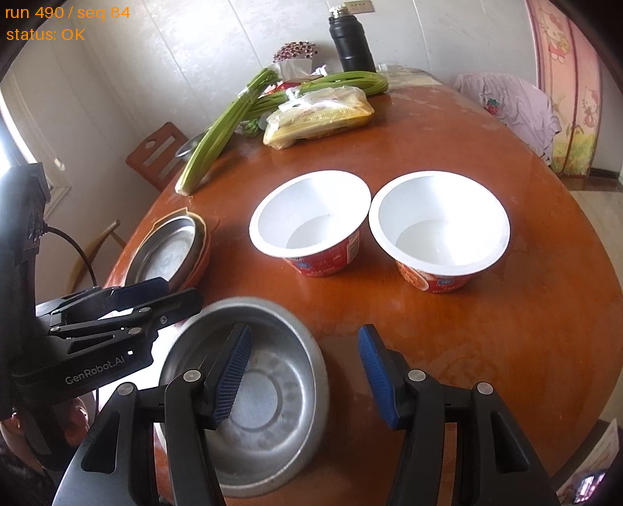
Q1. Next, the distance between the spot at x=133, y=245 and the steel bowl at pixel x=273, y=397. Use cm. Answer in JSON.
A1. {"result_cm": 47.6}

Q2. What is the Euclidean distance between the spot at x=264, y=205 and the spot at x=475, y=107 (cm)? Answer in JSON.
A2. {"result_cm": 51.7}

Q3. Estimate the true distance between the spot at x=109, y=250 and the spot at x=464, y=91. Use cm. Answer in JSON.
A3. {"result_cm": 183.3}

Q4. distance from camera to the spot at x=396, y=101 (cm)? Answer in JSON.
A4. {"result_cm": 43.7}

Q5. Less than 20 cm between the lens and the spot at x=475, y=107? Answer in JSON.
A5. {"result": false}

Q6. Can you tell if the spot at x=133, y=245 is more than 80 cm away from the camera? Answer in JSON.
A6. {"result": false}

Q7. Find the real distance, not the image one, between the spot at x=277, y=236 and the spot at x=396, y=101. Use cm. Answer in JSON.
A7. {"result_cm": 47.5}

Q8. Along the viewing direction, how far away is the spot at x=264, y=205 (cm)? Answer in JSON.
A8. {"result_cm": 22.3}

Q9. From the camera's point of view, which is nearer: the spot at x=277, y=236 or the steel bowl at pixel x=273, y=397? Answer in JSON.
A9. {"result": "steel bowl at pixel x=273, y=397"}

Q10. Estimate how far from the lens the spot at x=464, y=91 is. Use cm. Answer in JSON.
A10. {"result_cm": 69.7}

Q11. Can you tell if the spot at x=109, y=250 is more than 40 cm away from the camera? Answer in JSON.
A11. {"result": true}

